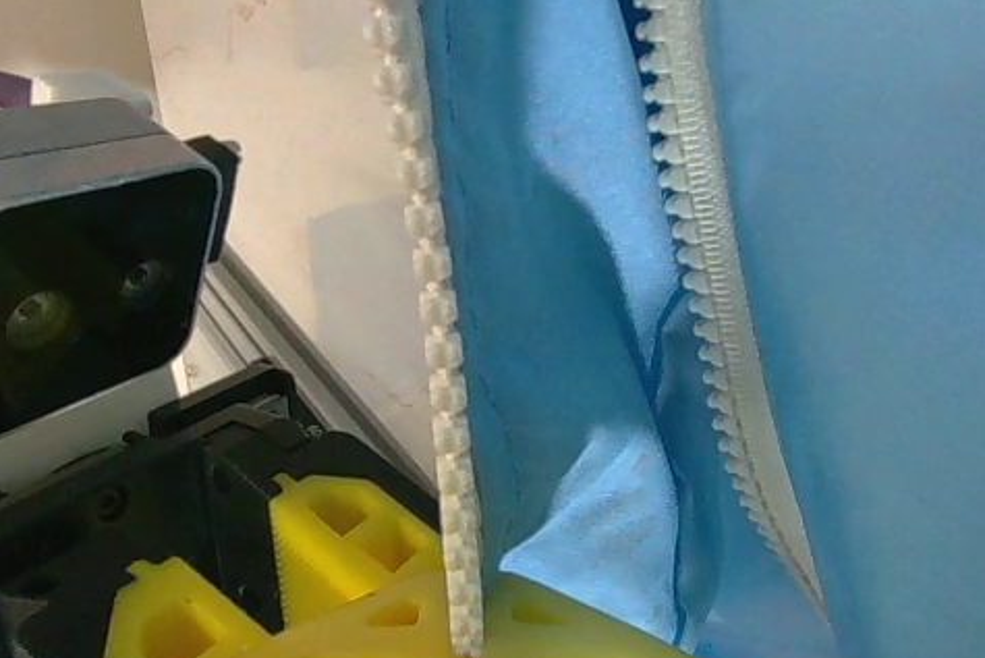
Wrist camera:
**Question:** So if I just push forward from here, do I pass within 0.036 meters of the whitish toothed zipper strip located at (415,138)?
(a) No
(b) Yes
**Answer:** a

